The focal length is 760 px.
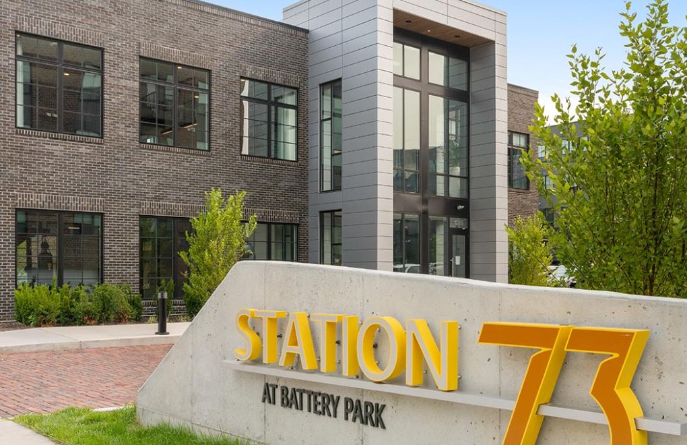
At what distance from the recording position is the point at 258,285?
23.3 ft

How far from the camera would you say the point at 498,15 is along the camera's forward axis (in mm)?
27344

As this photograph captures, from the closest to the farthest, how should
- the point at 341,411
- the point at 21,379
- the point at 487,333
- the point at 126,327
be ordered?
the point at 487,333, the point at 341,411, the point at 21,379, the point at 126,327

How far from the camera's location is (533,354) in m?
4.79

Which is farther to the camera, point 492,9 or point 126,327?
point 492,9

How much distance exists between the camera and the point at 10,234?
64.9ft

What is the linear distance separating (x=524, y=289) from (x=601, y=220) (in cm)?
113

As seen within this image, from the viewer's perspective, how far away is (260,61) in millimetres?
24760

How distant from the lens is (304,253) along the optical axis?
25331 millimetres

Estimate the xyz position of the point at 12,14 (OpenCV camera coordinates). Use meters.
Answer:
(-8.34, -5.24, 20.21)

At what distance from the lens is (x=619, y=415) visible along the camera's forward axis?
4145 millimetres

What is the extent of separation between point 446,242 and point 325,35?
807 cm

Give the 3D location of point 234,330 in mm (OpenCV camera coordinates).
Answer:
(-1041, 1027, 7355)

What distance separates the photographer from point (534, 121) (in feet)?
20.5

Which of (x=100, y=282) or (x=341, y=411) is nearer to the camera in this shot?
(x=341, y=411)

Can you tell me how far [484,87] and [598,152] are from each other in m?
22.2

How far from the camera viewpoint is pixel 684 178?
5.43 meters

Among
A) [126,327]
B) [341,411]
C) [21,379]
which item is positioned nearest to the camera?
[341,411]

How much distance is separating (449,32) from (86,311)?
49.0 ft

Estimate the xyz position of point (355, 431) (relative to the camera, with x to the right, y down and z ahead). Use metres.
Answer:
(0.10, 1.66, 6.02)

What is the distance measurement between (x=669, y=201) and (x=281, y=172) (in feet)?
66.1

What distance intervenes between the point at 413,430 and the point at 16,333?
14.2 m

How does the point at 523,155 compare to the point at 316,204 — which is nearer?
the point at 523,155
